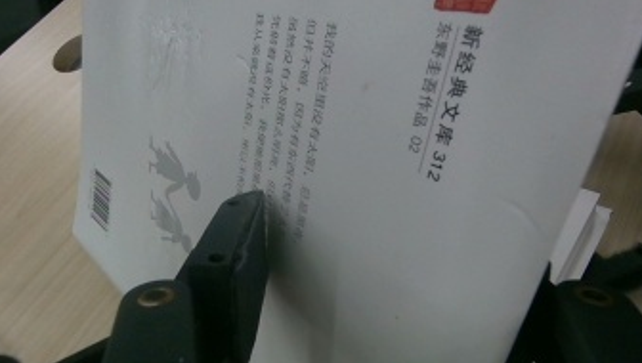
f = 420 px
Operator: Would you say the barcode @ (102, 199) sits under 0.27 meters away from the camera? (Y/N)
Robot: Y
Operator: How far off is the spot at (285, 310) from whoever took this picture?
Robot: 0.104 meters from the camera.
